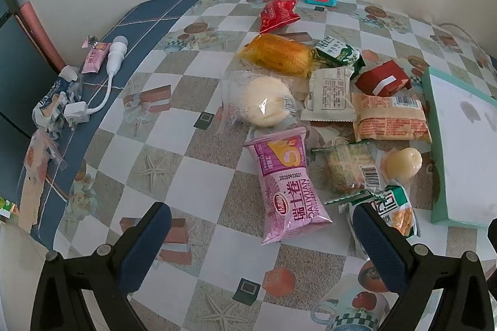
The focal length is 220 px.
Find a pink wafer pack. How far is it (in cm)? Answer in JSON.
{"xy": [288, 184], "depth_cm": 17.7}
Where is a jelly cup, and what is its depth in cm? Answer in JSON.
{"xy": [402, 164], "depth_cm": 18.0}
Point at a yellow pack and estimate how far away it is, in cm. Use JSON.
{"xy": [279, 55], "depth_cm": 25.9}
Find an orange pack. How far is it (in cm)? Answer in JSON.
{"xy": [390, 122], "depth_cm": 20.0}
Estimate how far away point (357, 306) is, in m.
0.14
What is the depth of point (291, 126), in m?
0.25
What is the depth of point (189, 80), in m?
0.30
